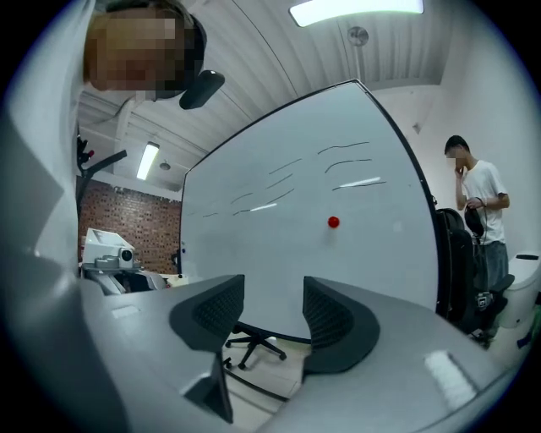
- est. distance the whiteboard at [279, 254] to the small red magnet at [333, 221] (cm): 18
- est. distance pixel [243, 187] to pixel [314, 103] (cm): 44
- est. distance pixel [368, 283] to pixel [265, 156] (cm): 52
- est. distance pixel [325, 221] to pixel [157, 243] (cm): 363
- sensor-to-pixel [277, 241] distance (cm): 39
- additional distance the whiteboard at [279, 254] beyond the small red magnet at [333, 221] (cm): 7
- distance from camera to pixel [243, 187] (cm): 50
